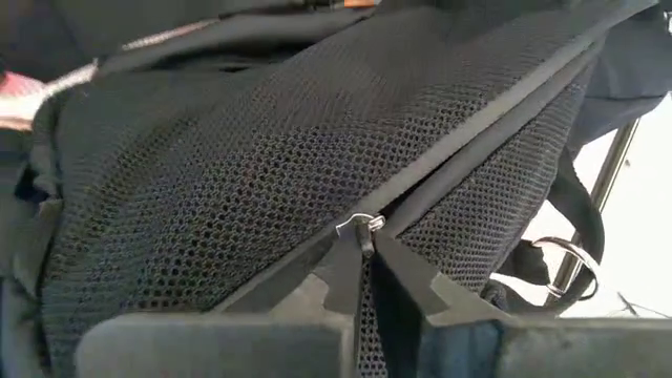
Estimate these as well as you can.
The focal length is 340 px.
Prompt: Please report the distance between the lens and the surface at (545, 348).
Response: 3.4 cm.

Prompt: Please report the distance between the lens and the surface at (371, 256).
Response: 8.8 cm.

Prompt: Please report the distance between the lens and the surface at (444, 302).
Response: 6.2 cm.

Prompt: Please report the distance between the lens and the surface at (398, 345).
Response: 7.2 cm.

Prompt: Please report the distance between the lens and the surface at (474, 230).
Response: 13.0 cm.

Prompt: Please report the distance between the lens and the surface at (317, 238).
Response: 10.9 cm.

